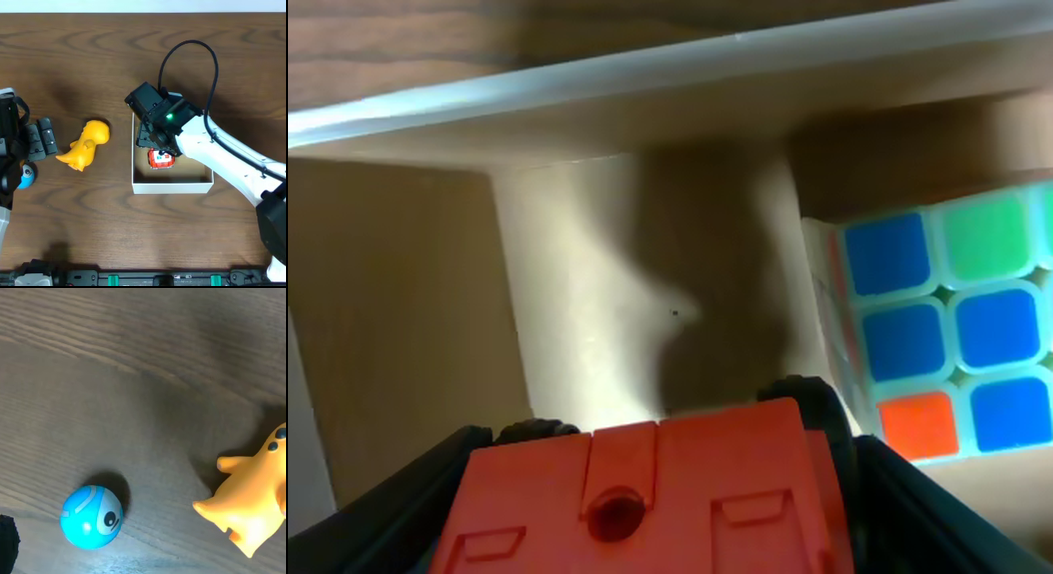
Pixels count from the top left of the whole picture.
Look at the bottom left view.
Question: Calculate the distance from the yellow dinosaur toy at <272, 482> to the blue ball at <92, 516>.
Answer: Straight line: 16.2 cm.

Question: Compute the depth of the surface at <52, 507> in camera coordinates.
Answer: It's roughly 32.5 cm from the lens.

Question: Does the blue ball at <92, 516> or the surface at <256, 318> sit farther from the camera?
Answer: Looks like the surface at <256, 318>.

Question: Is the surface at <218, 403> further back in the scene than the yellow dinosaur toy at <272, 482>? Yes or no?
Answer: yes

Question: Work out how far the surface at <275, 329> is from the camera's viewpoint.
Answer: 34.6 cm or so.

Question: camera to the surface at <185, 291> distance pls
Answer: That's 36.3 cm.

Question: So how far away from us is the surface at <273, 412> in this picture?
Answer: Somewhere near 32.7 cm.

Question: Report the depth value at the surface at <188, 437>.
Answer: Approximately 32.9 cm.

